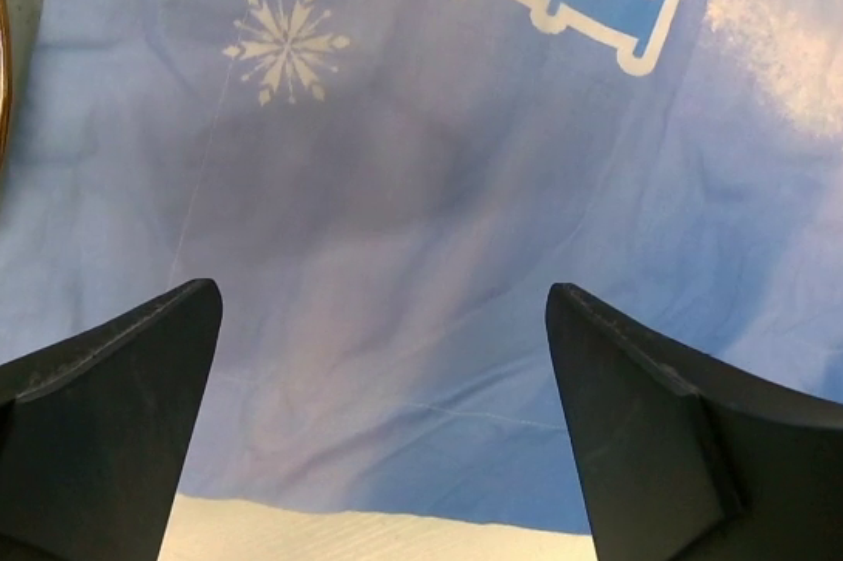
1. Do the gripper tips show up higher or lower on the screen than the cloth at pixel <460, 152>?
lower
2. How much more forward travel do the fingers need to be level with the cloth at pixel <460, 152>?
~2.3 in
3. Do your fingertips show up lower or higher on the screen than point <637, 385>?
higher
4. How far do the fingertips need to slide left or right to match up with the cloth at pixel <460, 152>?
0.9 in right
